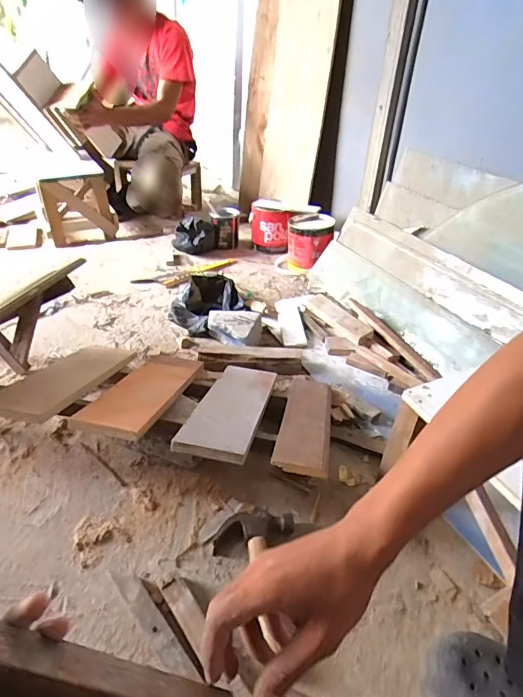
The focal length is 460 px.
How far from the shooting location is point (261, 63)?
1.761 metres

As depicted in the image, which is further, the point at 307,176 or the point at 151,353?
the point at 307,176

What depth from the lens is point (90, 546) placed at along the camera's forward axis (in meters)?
0.691

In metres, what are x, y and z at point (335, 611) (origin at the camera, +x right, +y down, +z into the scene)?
(0.050, 0.178, 0.311)

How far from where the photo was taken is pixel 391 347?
43.64 inches

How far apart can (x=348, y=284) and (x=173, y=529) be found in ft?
2.864

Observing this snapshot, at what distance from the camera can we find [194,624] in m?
0.592

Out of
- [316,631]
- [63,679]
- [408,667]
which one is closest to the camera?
[63,679]

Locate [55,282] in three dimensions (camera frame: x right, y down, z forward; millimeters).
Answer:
(-385, -123, 863)

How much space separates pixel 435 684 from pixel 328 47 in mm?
1529

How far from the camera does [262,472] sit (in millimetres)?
821

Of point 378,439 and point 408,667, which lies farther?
point 378,439

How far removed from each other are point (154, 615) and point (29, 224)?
5.521 feet

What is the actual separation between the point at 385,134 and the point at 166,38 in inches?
38.36

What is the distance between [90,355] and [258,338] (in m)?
0.404

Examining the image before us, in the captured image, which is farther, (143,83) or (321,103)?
(143,83)

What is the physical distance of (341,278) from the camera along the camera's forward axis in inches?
53.52

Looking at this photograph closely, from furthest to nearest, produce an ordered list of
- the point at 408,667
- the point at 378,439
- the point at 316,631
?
the point at 378,439, the point at 408,667, the point at 316,631

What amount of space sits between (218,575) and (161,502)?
0.528 ft

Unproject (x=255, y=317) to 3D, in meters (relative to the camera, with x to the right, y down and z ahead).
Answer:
(-0.015, -0.077, 1.132)

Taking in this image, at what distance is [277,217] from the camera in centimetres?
156.6

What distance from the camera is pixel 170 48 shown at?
5.538 ft

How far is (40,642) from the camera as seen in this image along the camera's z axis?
261 mm
